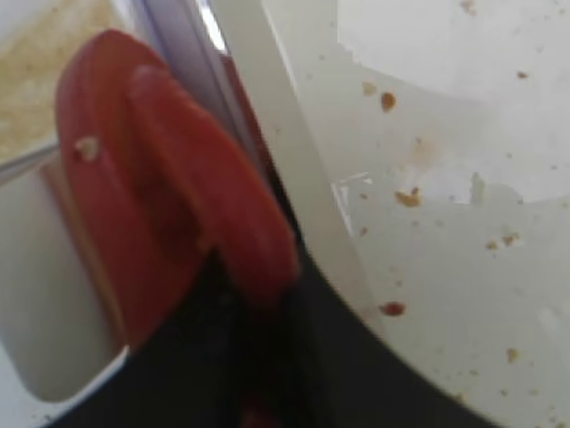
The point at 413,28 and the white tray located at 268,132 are 4.2 centimeters apart.
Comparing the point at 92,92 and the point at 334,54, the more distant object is the point at 334,54.
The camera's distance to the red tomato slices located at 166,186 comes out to 11.3 centimeters.
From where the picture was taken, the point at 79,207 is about 11.5 centimeters away.
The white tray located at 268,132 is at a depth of 15.8 centimeters.
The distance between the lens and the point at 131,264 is 11.6 centimeters.
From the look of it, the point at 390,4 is 14.7 centimeters from the camera.
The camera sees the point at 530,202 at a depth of 16.4 centimeters.
